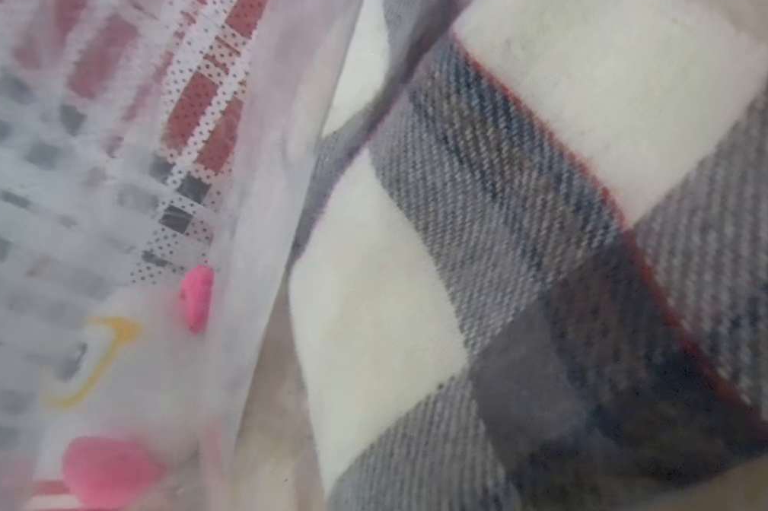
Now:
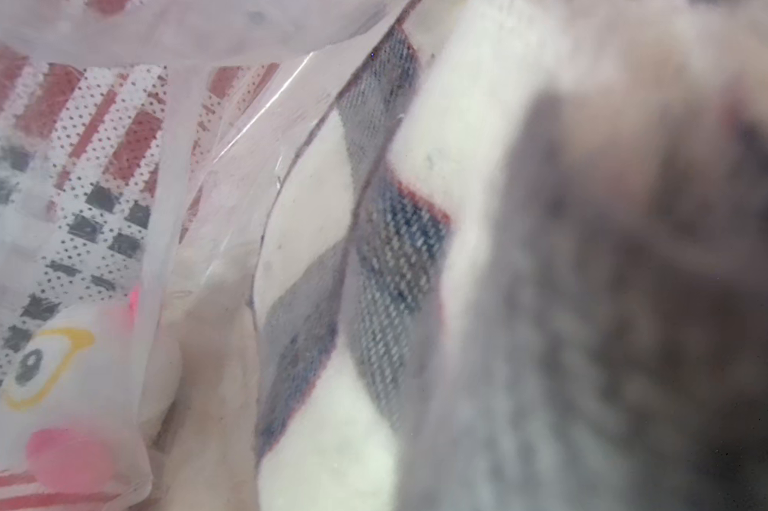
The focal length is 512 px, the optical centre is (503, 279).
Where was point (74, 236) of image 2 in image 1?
[126, 208]
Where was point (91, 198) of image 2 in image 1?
[144, 167]
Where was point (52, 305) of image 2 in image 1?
[99, 279]
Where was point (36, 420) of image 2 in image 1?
[75, 422]
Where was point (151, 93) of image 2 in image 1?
[207, 55]
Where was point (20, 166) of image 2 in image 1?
[75, 132]
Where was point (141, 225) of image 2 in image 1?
[194, 198]
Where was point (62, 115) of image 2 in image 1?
[120, 77]
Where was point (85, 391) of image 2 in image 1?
[130, 392]
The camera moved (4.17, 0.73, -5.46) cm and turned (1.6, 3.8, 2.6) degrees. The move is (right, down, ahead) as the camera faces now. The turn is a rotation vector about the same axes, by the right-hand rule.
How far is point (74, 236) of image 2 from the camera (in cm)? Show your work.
In image 1: (126, 208)
Lens distortion: small
Without the rotation = (126, 208) rotated by (-1.6, -3.8, -2.6) degrees = (69, 238)
Disparity in x = 69 − 74 = -5 px, too small to triangulate
Depth ≈ 49.3 cm
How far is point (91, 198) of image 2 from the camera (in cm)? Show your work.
In image 1: (144, 167)
Lens distortion: small
Without the rotation = (144, 167) rotated by (-1.6, -3.8, -2.6) degrees = (88, 194)
Disparity in y = 194 − 198 = -4 px, too small to triangulate
Depth ≈ 49.4 cm
